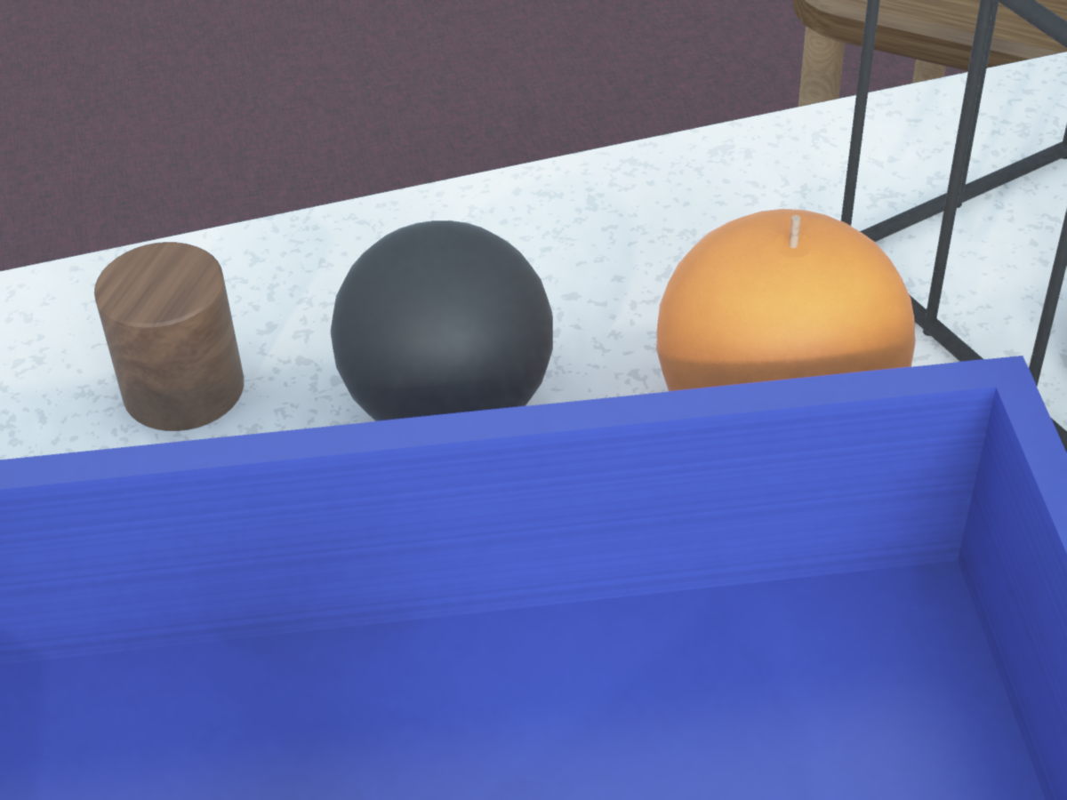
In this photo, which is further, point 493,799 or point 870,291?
point 870,291

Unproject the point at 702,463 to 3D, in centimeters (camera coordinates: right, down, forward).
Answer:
(4.6, 1.7, 47.9)

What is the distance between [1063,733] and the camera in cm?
44.5

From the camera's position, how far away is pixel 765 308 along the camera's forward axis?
1.665ft

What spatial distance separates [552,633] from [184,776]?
109 millimetres

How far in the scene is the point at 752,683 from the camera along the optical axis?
49.3cm

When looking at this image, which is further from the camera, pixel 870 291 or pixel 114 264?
pixel 114 264

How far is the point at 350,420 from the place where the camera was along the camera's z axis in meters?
0.573

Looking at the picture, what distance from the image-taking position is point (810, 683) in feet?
1.617

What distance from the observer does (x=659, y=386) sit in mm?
580

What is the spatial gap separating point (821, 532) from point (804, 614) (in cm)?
2.5

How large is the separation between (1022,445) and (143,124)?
1567 millimetres

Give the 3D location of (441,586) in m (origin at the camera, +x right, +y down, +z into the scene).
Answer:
(-0.026, 0.053, 0.503)

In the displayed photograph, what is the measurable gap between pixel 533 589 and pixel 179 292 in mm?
145

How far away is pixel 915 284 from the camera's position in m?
0.612

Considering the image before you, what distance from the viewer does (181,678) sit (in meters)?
0.500

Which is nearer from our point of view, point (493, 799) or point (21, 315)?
point (493, 799)
